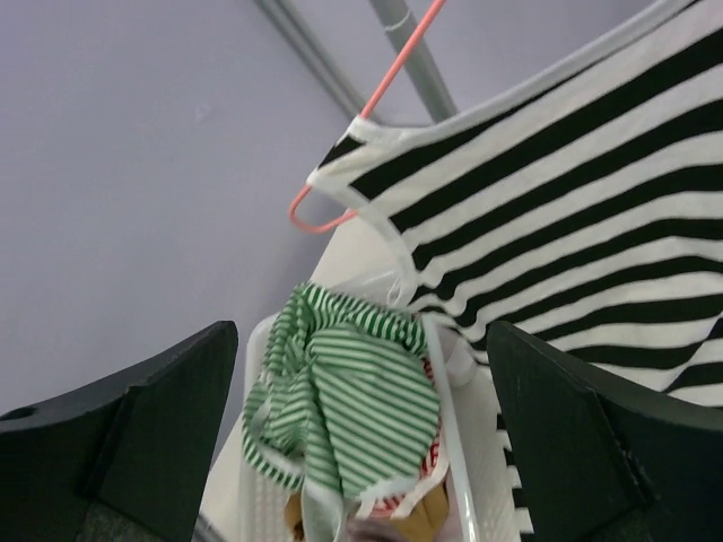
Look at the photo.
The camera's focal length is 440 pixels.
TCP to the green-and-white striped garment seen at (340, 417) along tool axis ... 8.3 cm.
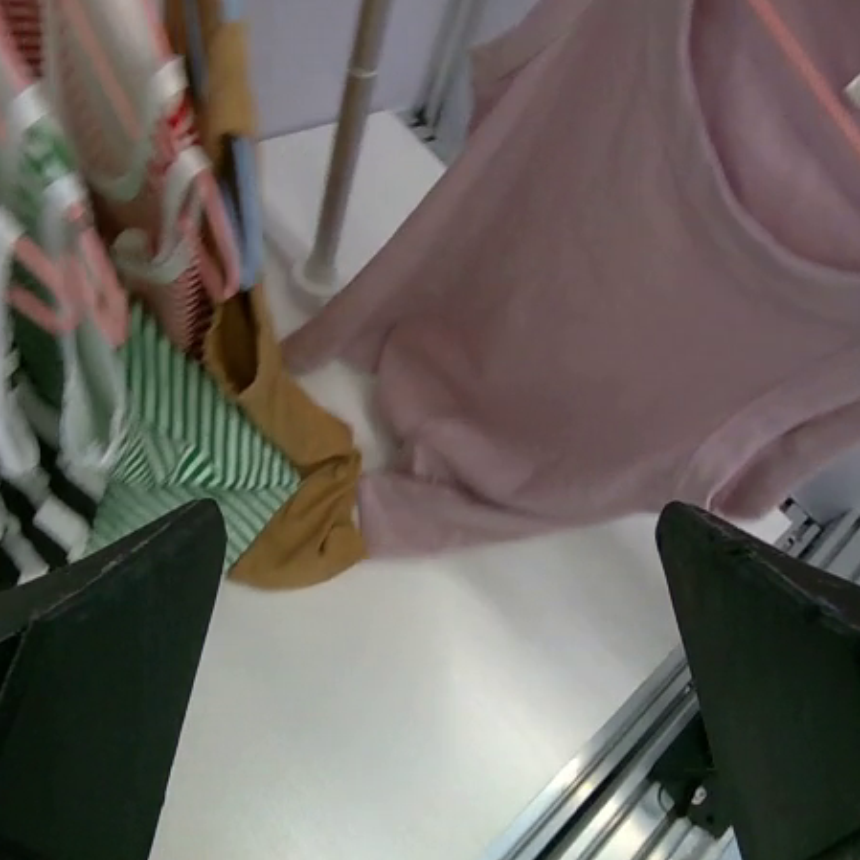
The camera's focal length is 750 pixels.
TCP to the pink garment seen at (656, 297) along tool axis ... 25.5 cm.
